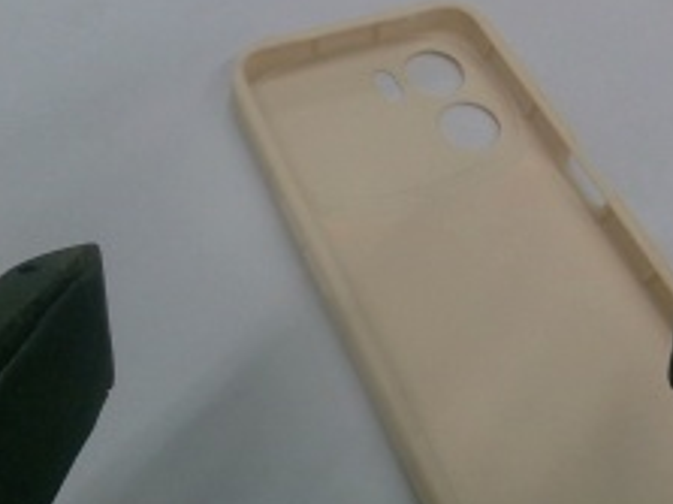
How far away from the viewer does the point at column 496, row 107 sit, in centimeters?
19.4
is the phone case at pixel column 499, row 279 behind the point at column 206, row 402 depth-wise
Yes
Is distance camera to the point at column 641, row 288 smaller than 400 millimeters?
Yes
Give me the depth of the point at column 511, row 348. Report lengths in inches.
6.2
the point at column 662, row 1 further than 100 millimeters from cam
Yes
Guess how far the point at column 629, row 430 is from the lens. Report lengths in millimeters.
152
